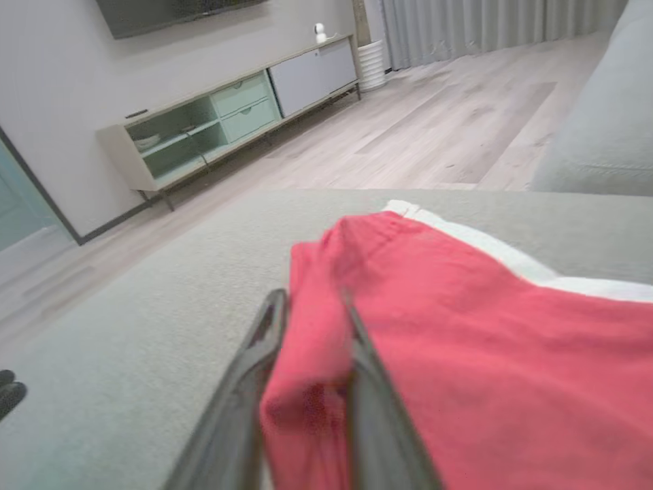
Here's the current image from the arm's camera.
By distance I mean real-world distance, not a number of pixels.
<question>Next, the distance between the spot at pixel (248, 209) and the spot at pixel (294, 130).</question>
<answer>~91.4 inches</answer>
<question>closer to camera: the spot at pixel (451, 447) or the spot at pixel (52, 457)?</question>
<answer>the spot at pixel (451, 447)</answer>
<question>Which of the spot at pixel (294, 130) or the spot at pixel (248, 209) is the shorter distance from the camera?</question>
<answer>the spot at pixel (248, 209)</answer>
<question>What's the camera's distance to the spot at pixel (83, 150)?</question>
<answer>~70.8 inches</answer>
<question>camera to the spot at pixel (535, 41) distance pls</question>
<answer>~114.6 inches</answer>
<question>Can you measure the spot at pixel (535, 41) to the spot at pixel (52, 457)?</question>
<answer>~148.3 inches</answer>
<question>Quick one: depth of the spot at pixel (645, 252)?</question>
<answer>~8.3 inches</answer>
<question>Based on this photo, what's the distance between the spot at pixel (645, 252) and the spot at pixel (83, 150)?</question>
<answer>~89.7 inches</answer>
